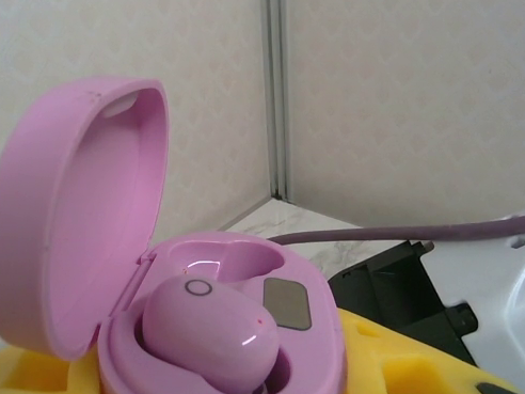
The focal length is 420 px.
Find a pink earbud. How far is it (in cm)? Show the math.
Location: (203, 327)
Edges: (148, 298), (273, 364)
Apparent size = sqrt((273 - 148)^2 + (364 - 298)^2) = 141 px
Actual size ≈ 2.1 cm
Depth = focal length * actual size / apparent size = 420 * 2.1 / 141 = 6.3 cm
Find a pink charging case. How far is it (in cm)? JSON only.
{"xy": [72, 268], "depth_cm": 7.1}
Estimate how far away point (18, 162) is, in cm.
4.8
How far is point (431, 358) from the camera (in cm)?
6.6
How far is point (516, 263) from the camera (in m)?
0.162
